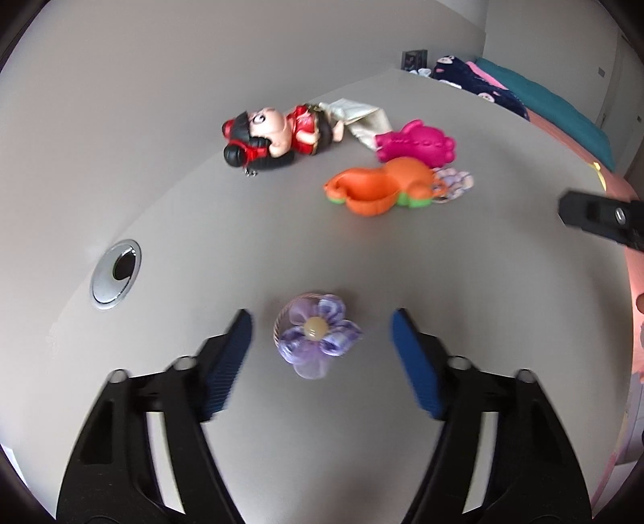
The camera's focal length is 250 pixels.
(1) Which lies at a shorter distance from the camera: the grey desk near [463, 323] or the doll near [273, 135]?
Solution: the grey desk
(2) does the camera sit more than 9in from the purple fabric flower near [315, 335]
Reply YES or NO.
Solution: NO
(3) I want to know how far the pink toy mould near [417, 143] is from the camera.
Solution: roughly 0.166m
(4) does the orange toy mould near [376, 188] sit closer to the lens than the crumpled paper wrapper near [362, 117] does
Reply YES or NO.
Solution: YES
